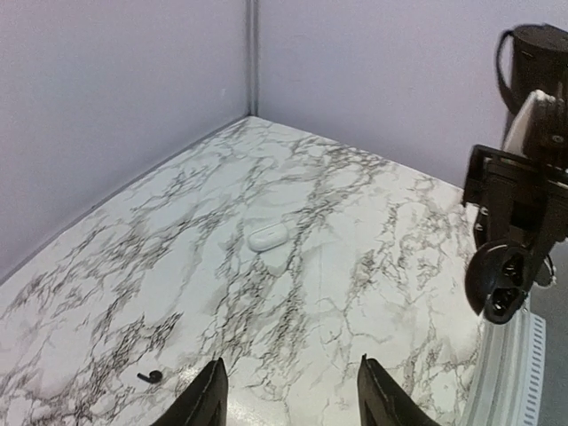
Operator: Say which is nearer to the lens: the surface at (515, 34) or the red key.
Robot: This photo doesn't show any red key.
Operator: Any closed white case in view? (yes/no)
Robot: Yes.
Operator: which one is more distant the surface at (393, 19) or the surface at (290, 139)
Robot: The surface at (290, 139) is further.
